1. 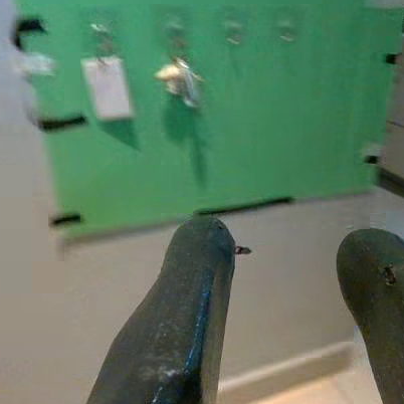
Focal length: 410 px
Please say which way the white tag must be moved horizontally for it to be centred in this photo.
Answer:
Right.
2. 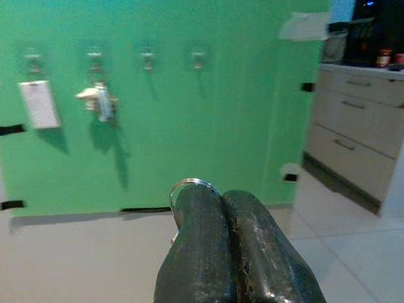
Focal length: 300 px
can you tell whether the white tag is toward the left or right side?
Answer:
Left.
